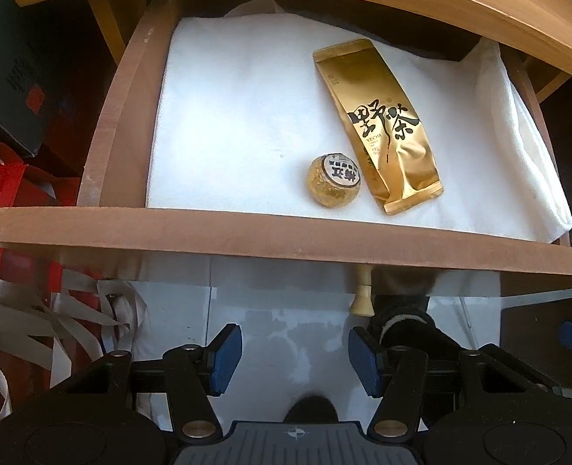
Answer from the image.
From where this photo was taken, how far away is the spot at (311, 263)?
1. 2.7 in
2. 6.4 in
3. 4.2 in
3.
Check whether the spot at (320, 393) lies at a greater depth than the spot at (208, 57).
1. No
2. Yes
2.
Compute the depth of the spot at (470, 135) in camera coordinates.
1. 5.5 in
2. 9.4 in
2.
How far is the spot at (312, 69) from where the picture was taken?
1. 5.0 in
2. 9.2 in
2.
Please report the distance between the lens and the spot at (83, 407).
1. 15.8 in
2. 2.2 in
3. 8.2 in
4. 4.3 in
2.
